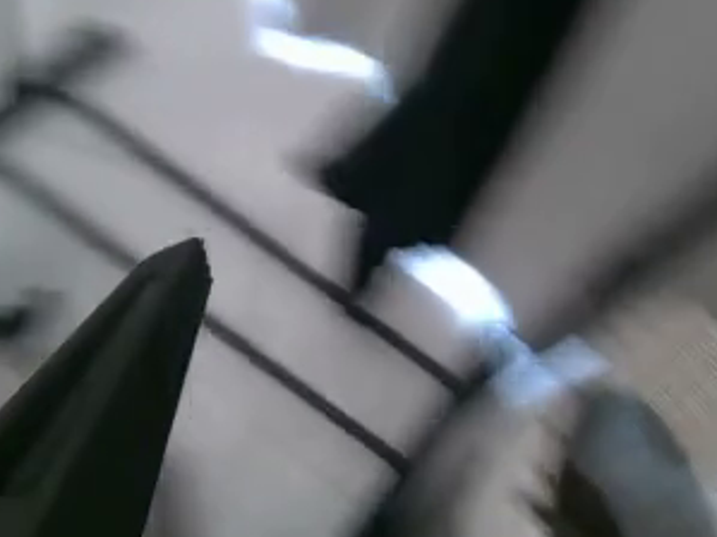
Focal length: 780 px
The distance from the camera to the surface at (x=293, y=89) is 120.3 cm.
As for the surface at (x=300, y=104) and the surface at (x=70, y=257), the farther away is the surface at (x=300, y=104).
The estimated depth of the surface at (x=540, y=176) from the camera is 113.0 cm.
